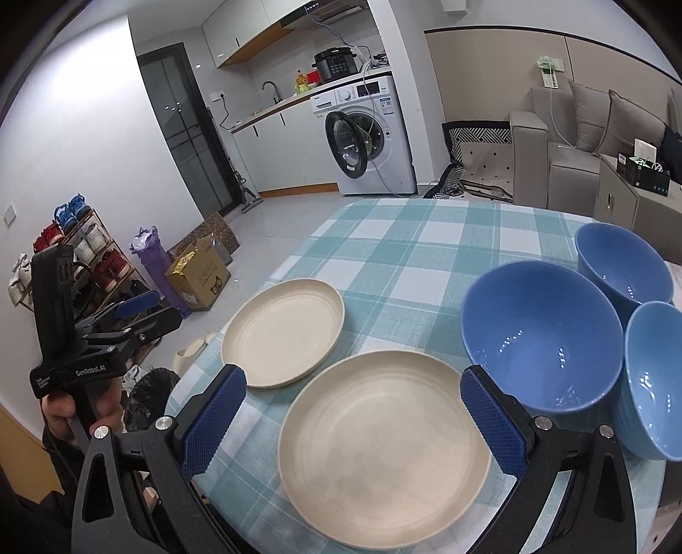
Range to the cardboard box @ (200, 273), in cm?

126.9

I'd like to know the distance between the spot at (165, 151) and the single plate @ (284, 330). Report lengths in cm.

173.9

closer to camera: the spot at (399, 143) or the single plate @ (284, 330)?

single plate @ (284, 330)

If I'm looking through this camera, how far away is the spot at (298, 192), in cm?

232.5

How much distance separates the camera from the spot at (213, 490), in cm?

21.2

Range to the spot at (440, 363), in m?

0.241

